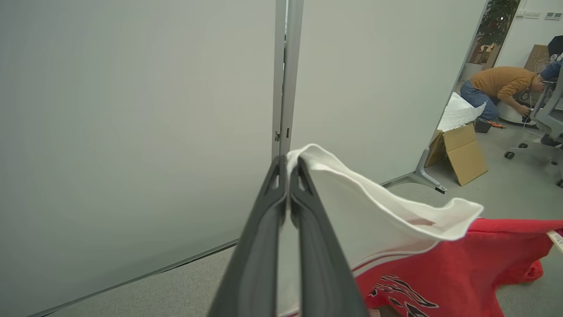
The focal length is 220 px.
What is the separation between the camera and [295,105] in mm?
559

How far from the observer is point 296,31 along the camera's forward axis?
46.6 cm

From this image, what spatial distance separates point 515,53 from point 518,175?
71.05 inches

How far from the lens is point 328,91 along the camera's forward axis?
58.6cm

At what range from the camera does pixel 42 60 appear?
288mm

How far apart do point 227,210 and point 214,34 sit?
0.449 meters

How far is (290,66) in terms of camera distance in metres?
0.501

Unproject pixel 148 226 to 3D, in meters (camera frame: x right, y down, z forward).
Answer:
(-0.323, 0.181, 0.524)

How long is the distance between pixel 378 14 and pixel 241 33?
37.0 cm

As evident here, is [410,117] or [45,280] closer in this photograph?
[45,280]

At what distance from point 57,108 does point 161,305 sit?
346mm

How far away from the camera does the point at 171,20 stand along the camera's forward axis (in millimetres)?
348

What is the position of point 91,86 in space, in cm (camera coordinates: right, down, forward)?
(-30.3, -10.7, 33.6)

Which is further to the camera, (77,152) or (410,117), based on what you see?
(410,117)

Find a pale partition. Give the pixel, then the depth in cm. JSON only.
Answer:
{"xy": [132, 132], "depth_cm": 40.8}

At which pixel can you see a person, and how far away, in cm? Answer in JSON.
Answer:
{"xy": [501, 83], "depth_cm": 161.5}

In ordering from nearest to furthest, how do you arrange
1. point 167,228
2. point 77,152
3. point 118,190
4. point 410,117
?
point 77,152 < point 118,190 < point 167,228 < point 410,117

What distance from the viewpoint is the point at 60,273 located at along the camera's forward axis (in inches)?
18.45

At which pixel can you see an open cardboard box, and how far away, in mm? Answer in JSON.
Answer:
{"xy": [462, 154], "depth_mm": 1109}

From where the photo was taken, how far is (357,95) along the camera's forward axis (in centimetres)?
64.3
